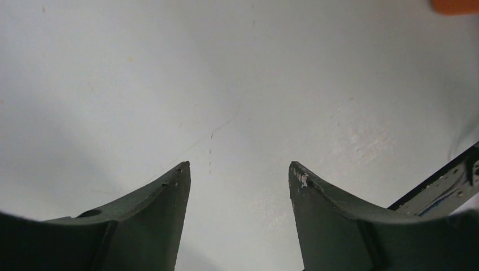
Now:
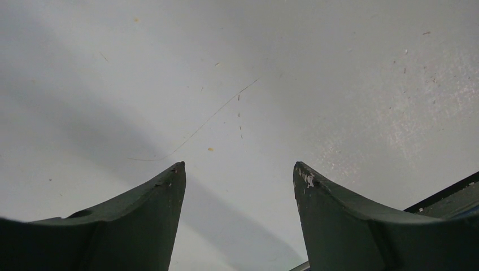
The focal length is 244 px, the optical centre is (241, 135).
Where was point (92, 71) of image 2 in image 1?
[74, 99]
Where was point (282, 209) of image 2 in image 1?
[239, 245]
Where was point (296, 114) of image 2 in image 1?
[258, 153]
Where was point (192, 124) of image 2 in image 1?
[166, 158]
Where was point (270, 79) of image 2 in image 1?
[240, 122]
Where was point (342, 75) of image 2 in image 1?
[295, 123]
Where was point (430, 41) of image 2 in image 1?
[353, 104]
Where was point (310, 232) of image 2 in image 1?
on the gripper
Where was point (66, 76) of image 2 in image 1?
[43, 101]
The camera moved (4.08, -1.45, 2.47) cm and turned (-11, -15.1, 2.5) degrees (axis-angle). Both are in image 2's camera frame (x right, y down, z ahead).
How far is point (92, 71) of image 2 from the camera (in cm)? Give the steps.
Match in image 1: (74, 99)
Lens distortion: small
With the camera's turn undone = (74, 99) rotated by (11, 15.1, -2.5) degrees = (149, 63)
Shift in x = 149 - 92 = 57 px
Pixels from centre = 149 - 241 = -92 px
Depth = (focal length * move right - pixels from centre * move ahead) / shift = (244 * 4.08 - (-92) * 2.47) / 57 = (995.52 - (-227.24)) / 57 = 1222.76 / 57 = 21.5 cm
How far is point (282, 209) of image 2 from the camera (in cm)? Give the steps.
Match in image 1: (239, 245)
Lens distortion: small
With the camera's turn undone = (239, 245) rotated by (11, 15.1, -2.5) degrees = (307, 194)
Shift in x = 307 - 282 = 25 px
Pixels from centre = 307 - 241 = 66 px
Depth = (focal length * move right - pixels from centre * move ahead) / shift = (244 * 4.08 - 66 * 2.47) / 25 = (995.52 - 163.02) / 25 = 832.5 / 25 = 33.3 cm
